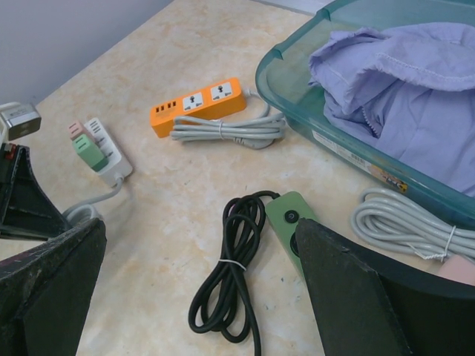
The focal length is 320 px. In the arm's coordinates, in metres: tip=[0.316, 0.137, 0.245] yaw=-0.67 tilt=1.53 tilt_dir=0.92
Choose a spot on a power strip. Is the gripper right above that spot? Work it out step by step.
Power strip: pixel (217, 100)
Spot straight below the gripper: (275, 333)
Gap right in the picture ≈ -0.046 m
Gap up in the picture ≈ 0.335 m
Picture right, in the arm's axes = (cos(yaw), sin(yaw)) = (cos(-0.67), sin(-0.67)) = (0.784, -0.621)
Picture up, in the arm's axes = (-sin(yaw), cos(yaw)) = (0.621, 0.784)
Move = gap right × picture right + gap up × picture up = -0.046 × (0.784, -0.621) + 0.335 × (0.621, 0.784) = (0.172, 0.291) m
Target = tip + move = (0.316, 0.137) + (0.172, 0.291) = (0.488, 0.428) m
Length of the move = √(0.172² + 0.291²) = 0.338 m
Lined up (within 0.02 m)? 0.338 ≥ 0.02, so no
